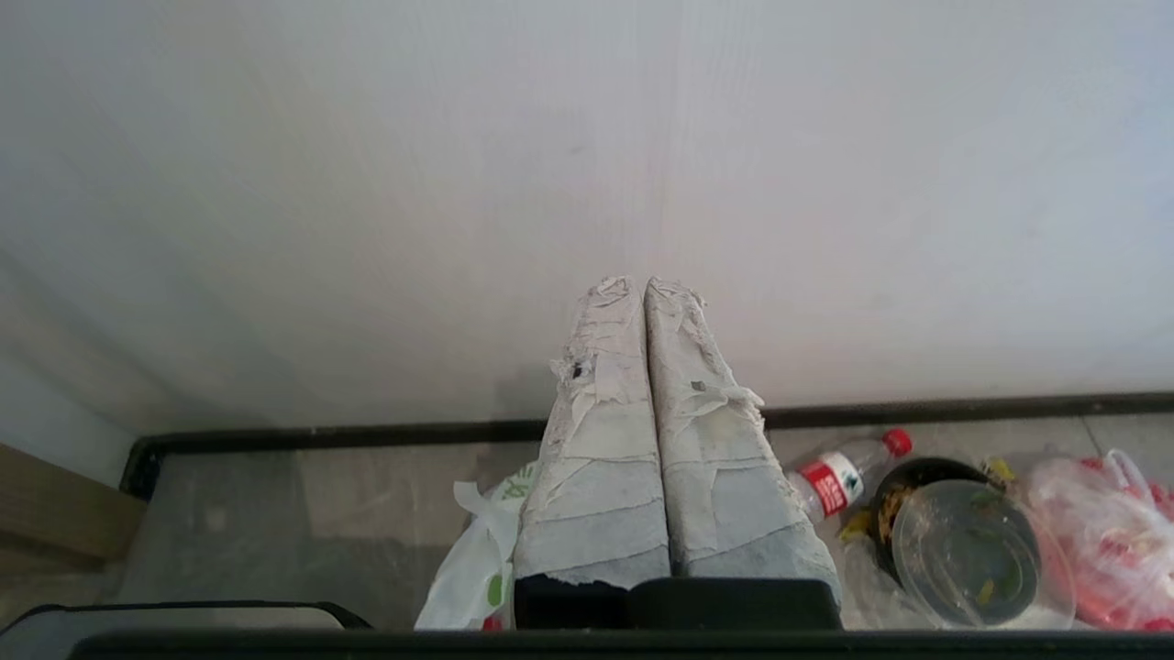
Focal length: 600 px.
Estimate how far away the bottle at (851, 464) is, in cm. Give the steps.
Real span ≈ 5.4 cm
Edges: (841, 444), (863, 487)
Span in the image = sqrt((863 - 841)^2 + (487 - 444)^2) = 48 px
Distance from the camera = focal length * real span / span in the image = 600 * 5.4 / 48 = 67.5 cm
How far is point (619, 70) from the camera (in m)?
0.344
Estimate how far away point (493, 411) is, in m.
0.736
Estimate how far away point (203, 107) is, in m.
0.356
